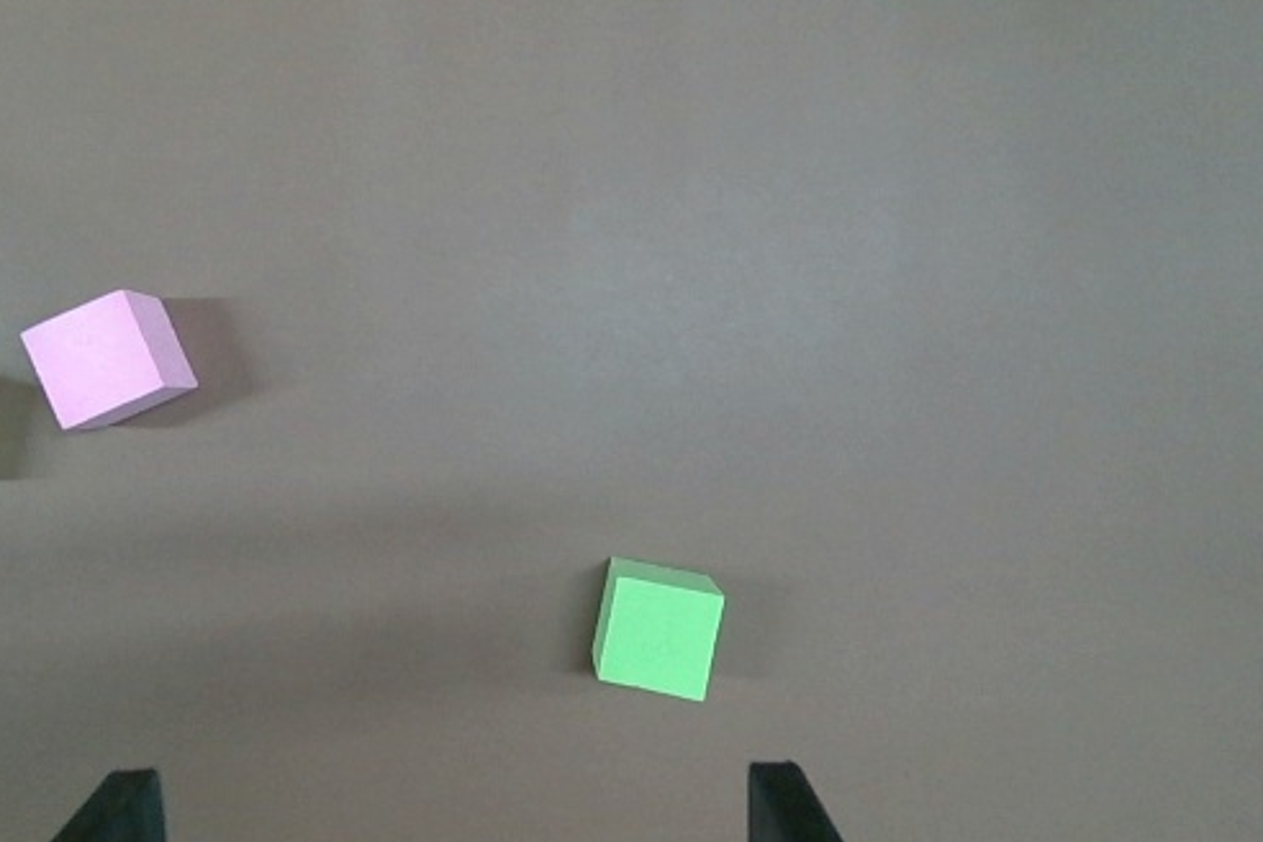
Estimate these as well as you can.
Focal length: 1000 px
> If the photo were mistakenly rotated 180 degrees and then flipped top-to-bottom, which side of centre would the light pink cube at <111, 360> be on, left or right?
right
> Is the horizontal gap from the light pink cube at <111, 360> to the left edge bigger than half the image width?
no
